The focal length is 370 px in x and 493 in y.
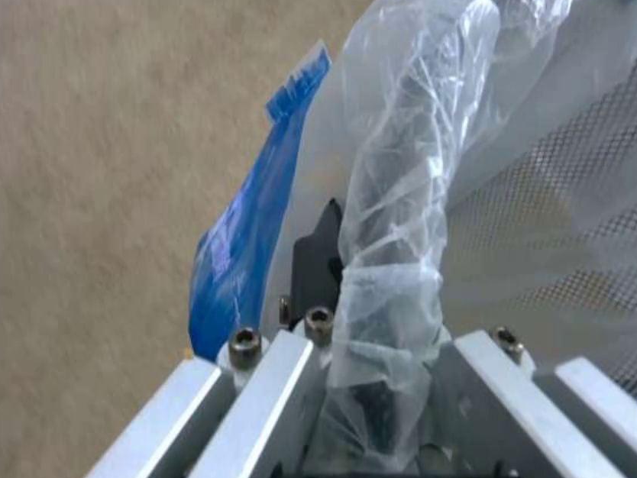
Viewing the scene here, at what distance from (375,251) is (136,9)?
72.1 cm

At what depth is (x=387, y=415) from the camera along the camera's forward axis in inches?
3.70

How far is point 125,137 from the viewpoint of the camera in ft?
1.815

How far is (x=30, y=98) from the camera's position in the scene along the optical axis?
19.96 inches

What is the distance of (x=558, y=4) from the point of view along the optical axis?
4.97 inches

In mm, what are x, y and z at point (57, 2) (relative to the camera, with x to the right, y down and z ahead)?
(-418, -285, 584)

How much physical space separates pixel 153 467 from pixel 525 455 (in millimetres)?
67

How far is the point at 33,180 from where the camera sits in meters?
0.471

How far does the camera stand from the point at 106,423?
414 mm

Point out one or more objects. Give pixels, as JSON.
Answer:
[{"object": "bunched clear bag", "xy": [399, 208]}, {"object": "blue liner", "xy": [253, 224]}]

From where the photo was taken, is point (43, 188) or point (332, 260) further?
point (43, 188)

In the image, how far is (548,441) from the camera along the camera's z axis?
0.065 metres

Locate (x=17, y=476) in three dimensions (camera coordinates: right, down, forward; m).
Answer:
(-0.298, 0.177, 0.364)

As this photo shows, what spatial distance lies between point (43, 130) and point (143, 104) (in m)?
0.142

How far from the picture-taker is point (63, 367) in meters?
0.413

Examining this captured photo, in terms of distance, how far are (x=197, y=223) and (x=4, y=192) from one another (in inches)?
9.21

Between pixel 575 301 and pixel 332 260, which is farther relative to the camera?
pixel 575 301

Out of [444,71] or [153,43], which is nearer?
[444,71]
